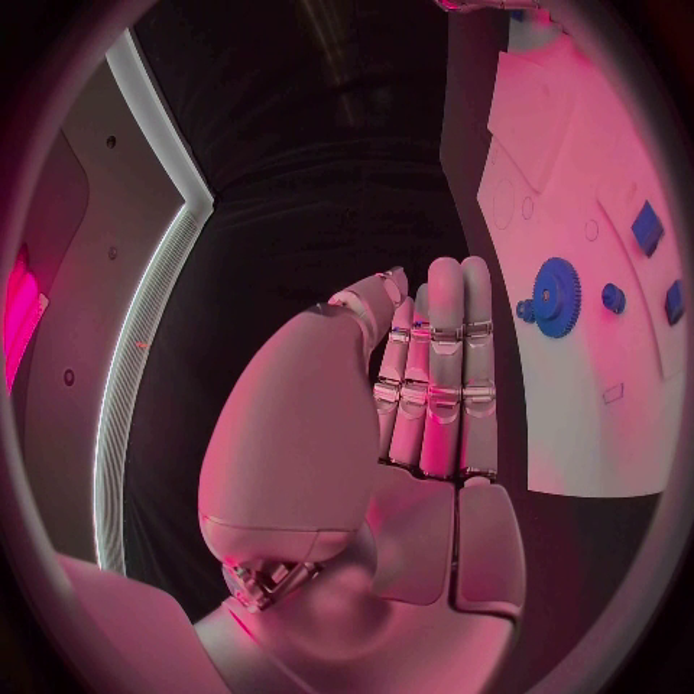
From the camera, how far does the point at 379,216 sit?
814 millimetres

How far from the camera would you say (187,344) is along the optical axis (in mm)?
793

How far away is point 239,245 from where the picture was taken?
1005 millimetres

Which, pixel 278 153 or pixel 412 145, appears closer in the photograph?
pixel 412 145

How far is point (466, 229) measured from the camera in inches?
14.10

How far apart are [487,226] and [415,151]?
0.902m

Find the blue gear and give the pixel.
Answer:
(554, 297)

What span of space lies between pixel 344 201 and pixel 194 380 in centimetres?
99.8

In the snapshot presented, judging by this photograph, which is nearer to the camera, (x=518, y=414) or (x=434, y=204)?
(x=518, y=414)

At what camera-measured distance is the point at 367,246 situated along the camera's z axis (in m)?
0.772

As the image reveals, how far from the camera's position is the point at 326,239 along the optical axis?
0.843 metres

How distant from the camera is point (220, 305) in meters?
0.841

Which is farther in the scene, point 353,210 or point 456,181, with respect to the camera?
point 353,210

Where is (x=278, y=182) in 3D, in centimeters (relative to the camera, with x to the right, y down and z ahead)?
(-49.8, -91.4, 112.9)

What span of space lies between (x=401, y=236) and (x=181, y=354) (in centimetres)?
114.1

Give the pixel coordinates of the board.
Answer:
(579, 407)

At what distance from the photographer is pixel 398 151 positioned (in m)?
0.859

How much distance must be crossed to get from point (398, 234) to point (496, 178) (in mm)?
586

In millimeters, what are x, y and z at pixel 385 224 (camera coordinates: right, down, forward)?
(154, -430, 789)
